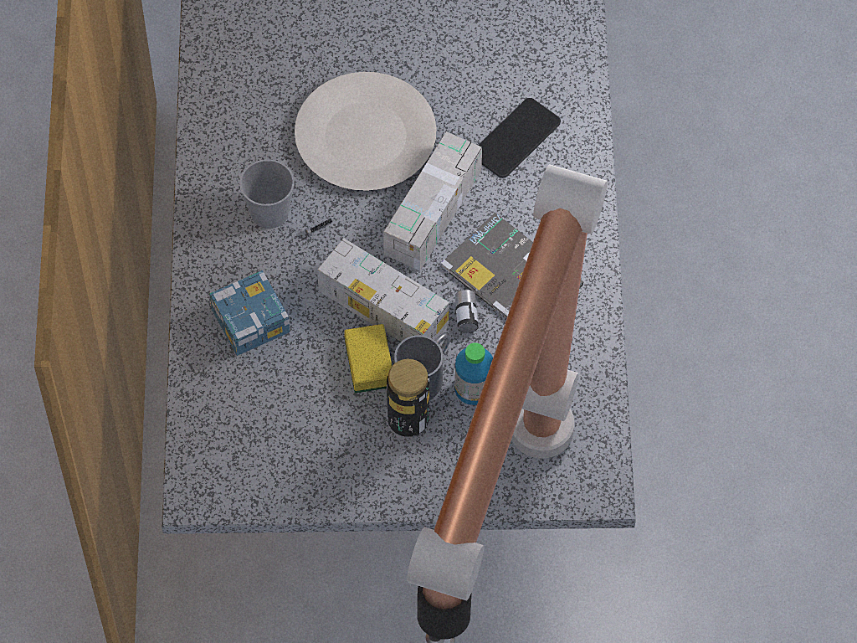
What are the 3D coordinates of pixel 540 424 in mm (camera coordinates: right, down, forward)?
(171, 157, 4049)

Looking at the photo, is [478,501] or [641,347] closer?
[478,501]

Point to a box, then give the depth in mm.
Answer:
(249,312), 4173 mm

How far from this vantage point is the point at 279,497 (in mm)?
4073

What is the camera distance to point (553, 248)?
11.741 ft

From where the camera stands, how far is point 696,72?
5.29 m

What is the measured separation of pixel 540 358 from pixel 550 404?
10.5 cm

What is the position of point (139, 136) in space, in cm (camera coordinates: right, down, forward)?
(-53.3, -34.0, 488.1)

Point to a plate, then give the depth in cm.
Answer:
(365,131), 439.9 cm

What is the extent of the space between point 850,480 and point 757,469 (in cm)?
17.0

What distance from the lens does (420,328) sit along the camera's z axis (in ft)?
13.58

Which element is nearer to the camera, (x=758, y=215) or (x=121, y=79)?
(x=121, y=79)

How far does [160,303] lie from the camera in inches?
197.77

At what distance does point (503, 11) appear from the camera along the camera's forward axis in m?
4.53

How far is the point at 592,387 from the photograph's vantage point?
4.17m

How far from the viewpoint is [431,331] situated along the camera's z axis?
4.16 meters

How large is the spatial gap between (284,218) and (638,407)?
3.079ft

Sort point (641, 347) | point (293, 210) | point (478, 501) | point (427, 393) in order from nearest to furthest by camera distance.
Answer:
point (478, 501)
point (427, 393)
point (293, 210)
point (641, 347)

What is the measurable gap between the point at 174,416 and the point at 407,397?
0.39m
